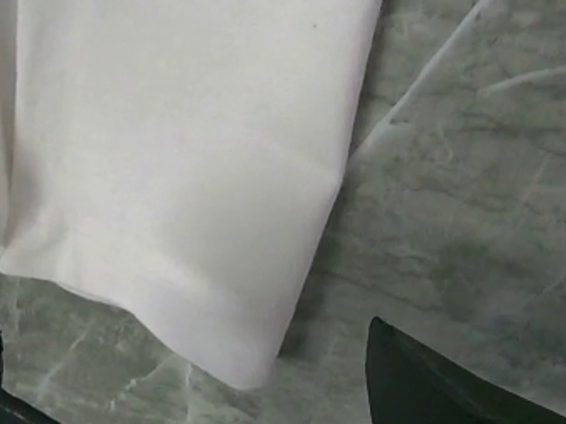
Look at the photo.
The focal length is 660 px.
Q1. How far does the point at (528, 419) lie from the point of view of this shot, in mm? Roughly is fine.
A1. 91 mm

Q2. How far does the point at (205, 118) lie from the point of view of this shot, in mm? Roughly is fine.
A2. 176 mm

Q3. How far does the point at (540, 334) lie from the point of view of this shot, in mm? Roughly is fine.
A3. 163 mm

